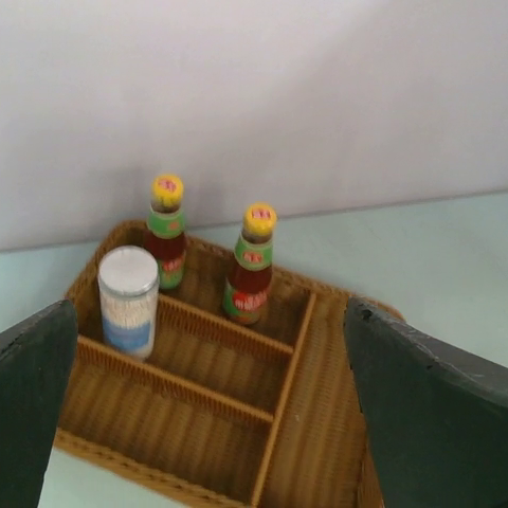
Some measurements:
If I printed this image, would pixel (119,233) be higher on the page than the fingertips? yes
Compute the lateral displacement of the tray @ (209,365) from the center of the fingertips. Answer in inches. left 0.2 inches
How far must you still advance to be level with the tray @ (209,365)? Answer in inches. approximately 6.6 inches
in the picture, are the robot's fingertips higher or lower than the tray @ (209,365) higher
